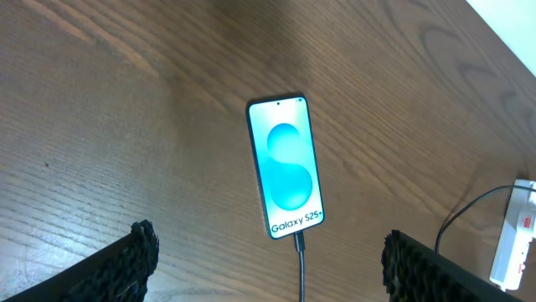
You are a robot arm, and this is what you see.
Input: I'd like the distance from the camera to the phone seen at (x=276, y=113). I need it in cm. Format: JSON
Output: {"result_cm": 30.4}
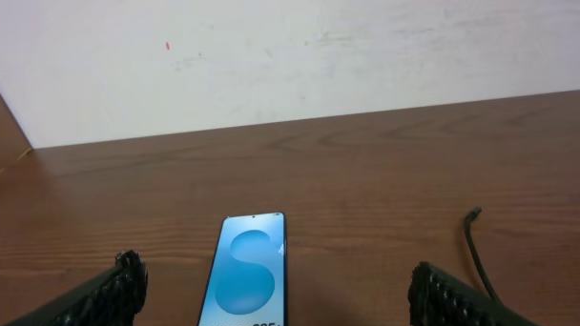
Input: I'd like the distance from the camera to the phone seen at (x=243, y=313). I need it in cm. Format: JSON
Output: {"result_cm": 25.9}
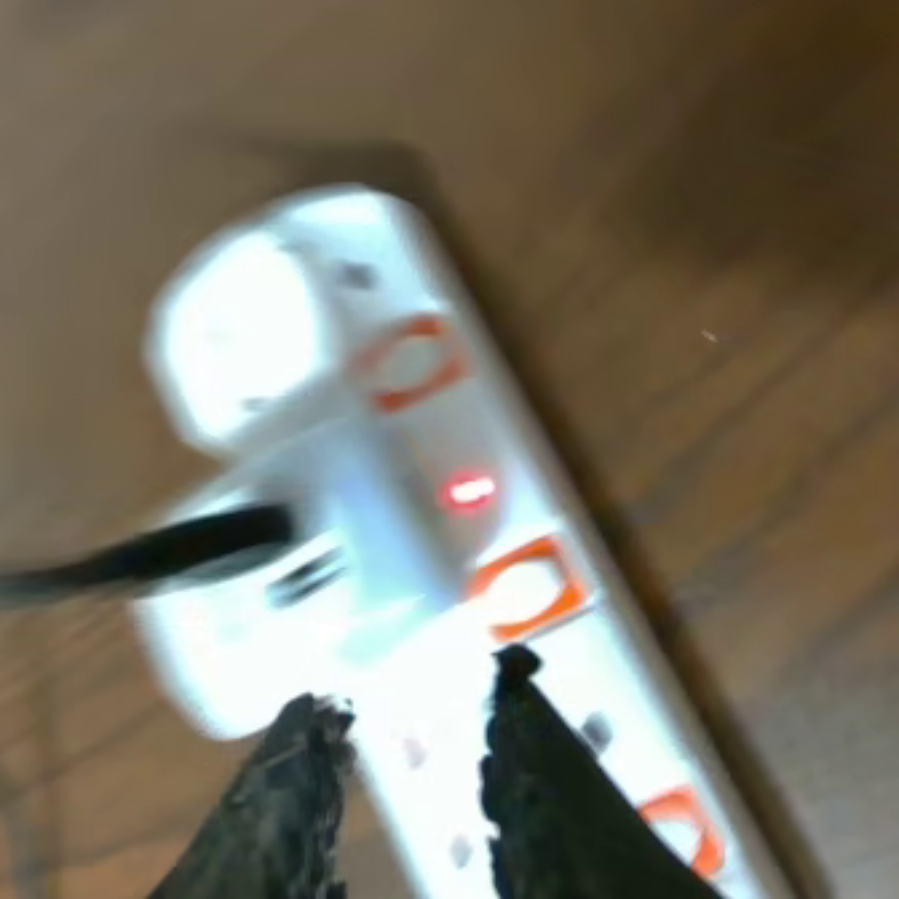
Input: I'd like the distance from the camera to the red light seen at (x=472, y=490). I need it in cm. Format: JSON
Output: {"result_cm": 18.7}
